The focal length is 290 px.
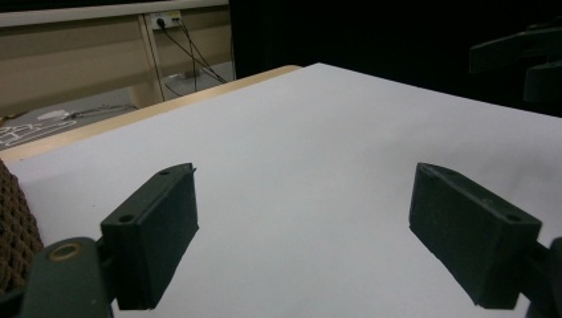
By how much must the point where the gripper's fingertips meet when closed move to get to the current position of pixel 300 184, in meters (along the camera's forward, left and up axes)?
(0.205, -0.012, -0.021)

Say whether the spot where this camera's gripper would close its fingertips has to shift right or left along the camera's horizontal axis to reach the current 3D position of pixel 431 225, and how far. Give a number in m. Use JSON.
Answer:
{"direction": "right", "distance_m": 0.037}

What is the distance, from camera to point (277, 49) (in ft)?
4.835

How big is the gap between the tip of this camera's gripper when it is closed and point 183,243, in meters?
0.051

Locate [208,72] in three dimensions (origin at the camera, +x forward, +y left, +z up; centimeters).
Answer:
(187.3, 47.1, 56.8)

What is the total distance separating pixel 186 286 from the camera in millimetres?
217

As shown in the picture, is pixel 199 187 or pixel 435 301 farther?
pixel 199 187

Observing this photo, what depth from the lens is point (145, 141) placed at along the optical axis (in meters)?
0.400

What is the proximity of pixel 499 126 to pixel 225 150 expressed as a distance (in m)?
0.396

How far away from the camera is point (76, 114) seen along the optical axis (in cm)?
204.9

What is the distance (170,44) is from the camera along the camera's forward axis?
1.607 m

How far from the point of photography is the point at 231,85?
0.639m

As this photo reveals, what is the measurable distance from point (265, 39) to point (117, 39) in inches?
29.41

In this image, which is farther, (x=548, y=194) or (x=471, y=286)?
(x=548, y=194)

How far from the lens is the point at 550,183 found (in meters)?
0.312

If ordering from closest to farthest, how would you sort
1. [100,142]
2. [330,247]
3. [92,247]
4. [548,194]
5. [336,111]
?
[92,247] < [330,247] < [548,194] < [100,142] < [336,111]

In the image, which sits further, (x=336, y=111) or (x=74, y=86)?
(x=74, y=86)

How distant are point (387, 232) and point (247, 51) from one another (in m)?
1.423

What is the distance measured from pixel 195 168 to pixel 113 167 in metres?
0.102

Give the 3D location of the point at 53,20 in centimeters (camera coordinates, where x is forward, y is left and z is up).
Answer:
(124.2, 99.0, 60.4)

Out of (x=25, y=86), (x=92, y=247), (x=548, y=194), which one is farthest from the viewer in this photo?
(x=25, y=86)

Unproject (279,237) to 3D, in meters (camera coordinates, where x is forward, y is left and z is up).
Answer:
(0.256, 0.002, -0.070)

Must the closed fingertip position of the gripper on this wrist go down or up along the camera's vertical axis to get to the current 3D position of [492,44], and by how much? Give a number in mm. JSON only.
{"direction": "up", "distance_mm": 110}

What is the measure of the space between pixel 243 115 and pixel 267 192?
0.195 meters

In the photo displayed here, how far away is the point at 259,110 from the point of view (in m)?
0.484

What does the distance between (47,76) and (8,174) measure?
138.2 centimetres

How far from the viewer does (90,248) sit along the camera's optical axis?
2.37 inches
